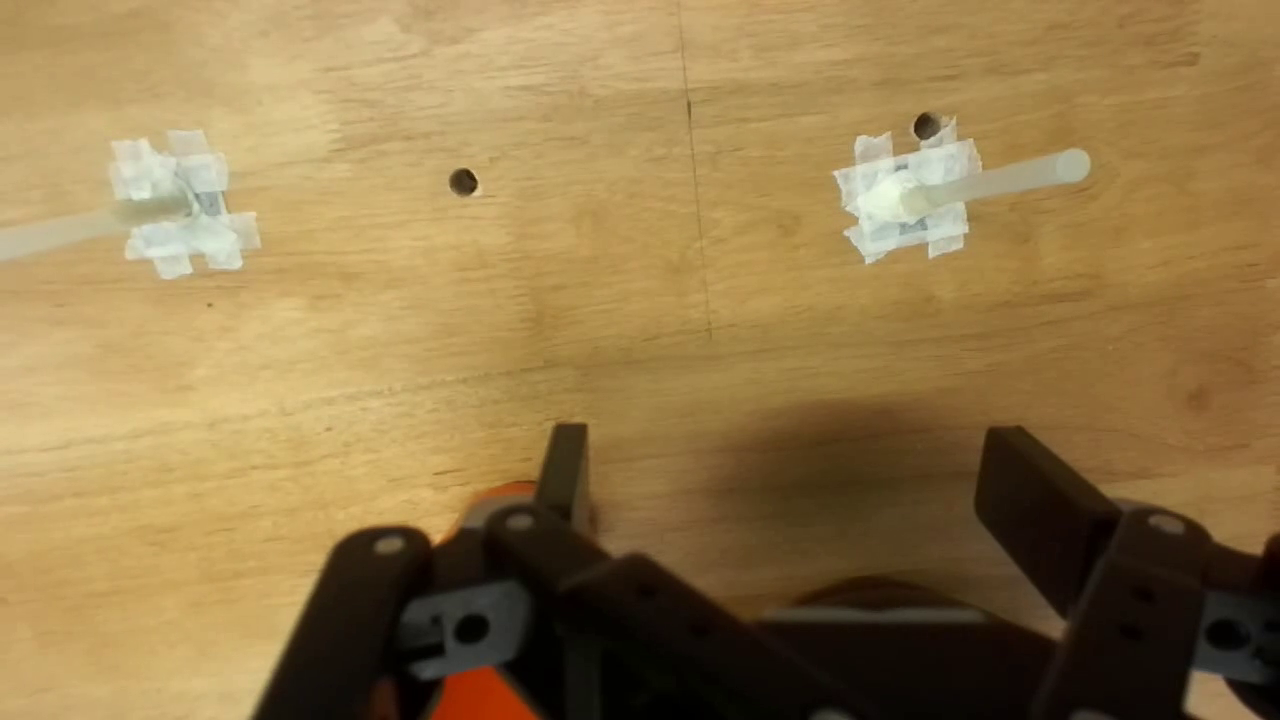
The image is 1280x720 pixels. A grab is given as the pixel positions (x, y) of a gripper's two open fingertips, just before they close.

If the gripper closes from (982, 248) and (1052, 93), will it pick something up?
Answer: Yes

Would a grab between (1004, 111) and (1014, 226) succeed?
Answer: Yes

